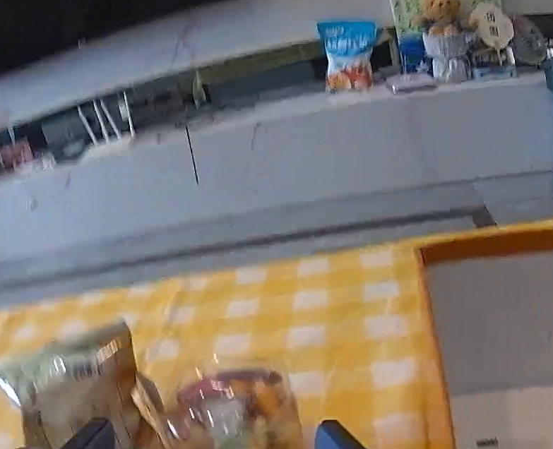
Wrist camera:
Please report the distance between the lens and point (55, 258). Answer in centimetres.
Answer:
around 174.4 centimetres
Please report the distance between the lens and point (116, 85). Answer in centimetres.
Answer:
around 179.7 centimetres
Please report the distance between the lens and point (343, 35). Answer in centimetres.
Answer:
around 162.5 centimetres
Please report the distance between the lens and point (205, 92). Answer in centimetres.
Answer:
around 178.7 centimetres
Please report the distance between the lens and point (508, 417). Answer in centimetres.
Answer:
around 28.2 centimetres
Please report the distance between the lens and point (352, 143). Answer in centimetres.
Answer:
around 155.6 centimetres
